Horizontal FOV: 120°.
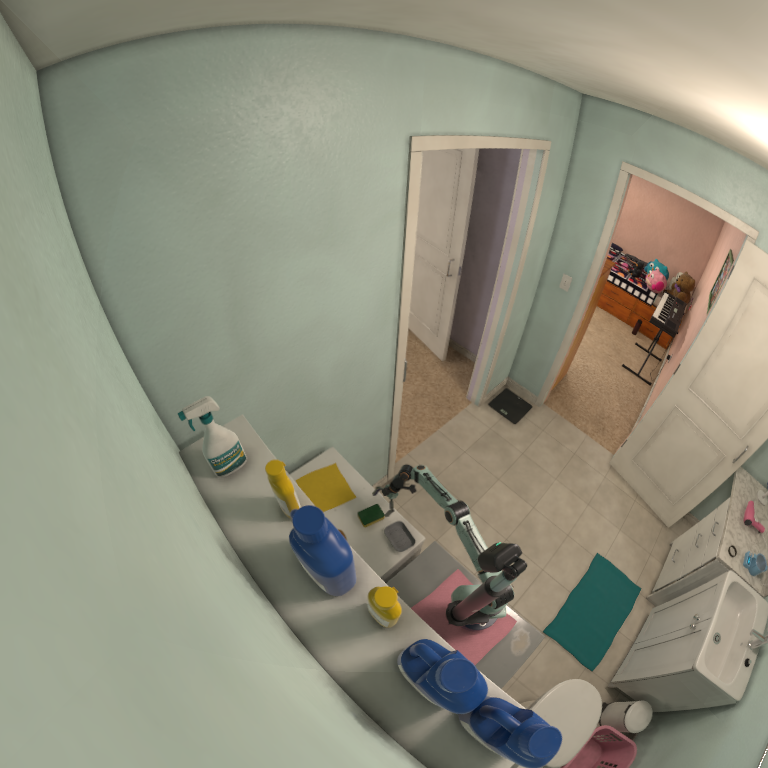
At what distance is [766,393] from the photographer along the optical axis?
1.266 meters

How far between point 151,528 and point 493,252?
2840 millimetres

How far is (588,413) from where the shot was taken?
296.3 centimetres

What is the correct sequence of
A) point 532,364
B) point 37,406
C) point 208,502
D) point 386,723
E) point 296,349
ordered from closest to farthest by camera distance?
1. point 37,406
2. point 386,723
3. point 208,502
4. point 296,349
5. point 532,364

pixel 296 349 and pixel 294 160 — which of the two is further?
pixel 296 349

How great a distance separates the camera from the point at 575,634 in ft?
5.487

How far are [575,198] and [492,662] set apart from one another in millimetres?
2494

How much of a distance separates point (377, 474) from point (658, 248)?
199.19 inches

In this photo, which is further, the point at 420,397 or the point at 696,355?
the point at 420,397

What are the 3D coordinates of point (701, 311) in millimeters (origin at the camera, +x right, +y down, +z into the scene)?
(2750, -628, 2300)

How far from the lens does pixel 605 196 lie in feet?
5.744

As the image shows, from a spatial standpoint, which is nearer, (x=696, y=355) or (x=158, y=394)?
(x=158, y=394)

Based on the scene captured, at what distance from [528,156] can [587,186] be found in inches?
19.93

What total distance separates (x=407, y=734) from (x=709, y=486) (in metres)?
2.497

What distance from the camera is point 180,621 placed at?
0.557 ft

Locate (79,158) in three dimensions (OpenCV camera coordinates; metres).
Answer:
(-0.609, -0.451, 0.453)

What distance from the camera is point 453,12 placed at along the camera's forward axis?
17.66 inches

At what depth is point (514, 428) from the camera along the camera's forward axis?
2.834 metres

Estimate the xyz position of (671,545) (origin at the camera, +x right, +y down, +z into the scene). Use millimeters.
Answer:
(2198, 1234, 2009)

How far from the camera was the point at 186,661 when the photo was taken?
134 millimetres

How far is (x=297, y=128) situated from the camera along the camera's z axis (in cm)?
75.9

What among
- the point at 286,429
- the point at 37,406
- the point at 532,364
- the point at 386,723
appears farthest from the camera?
the point at 532,364

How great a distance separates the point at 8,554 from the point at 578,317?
9.045 feet
